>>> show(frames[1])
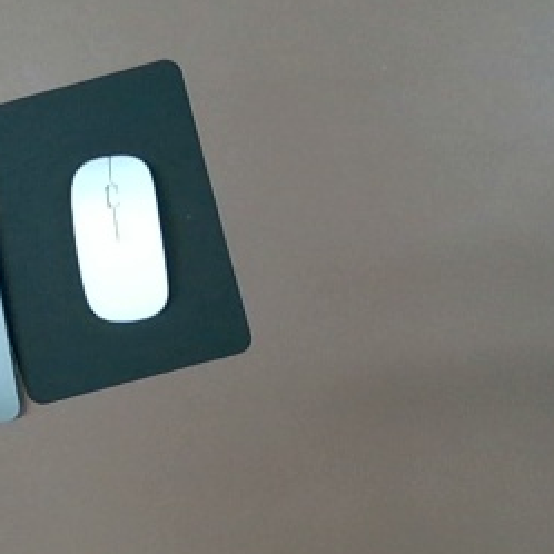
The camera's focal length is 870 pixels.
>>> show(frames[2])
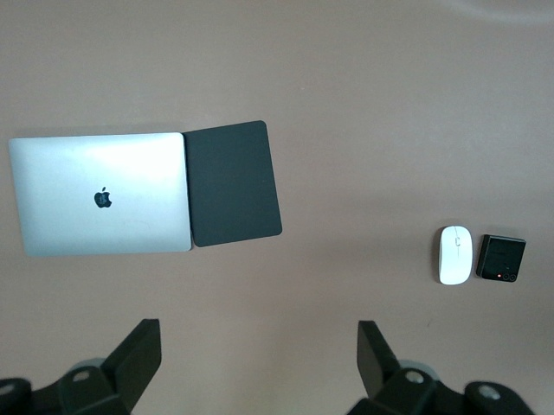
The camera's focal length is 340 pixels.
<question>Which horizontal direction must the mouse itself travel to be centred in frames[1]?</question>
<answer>Right</answer>
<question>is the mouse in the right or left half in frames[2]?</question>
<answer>Right</answer>
